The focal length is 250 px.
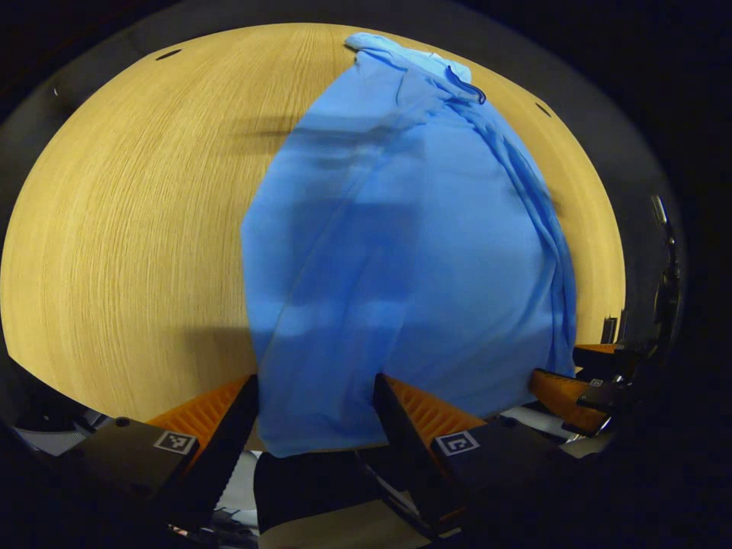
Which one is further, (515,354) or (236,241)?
(515,354)

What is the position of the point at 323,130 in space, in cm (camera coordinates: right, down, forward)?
(-2.6, -12.8, 15.8)

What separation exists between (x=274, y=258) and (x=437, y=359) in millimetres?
133

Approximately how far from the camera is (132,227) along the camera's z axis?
11.5cm

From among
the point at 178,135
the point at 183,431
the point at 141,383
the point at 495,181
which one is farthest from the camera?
the point at 495,181

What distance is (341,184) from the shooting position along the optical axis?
15.3cm

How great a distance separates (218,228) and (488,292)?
201 millimetres

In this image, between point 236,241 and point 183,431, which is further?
point 236,241

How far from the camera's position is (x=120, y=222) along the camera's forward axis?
11.2 cm

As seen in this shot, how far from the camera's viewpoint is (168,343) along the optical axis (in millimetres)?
116

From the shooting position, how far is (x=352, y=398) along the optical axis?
0.138 meters

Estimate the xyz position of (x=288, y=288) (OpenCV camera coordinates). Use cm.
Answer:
(-4.5, 0.9, 13.8)

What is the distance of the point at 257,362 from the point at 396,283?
0.339 ft

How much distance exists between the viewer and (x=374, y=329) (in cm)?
14.5

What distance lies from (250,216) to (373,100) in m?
0.170

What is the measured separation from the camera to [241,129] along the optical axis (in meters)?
0.145

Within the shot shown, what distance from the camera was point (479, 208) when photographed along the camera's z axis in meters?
0.182

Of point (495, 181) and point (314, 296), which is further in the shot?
point (495, 181)

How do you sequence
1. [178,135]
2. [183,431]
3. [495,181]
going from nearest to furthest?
[183,431], [178,135], [495,181]

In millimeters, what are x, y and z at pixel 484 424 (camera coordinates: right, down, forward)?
(56, 71, 77)

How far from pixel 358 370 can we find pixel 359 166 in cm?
15.4

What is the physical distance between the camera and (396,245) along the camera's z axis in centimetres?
15.6

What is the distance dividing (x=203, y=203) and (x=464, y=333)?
211 mm
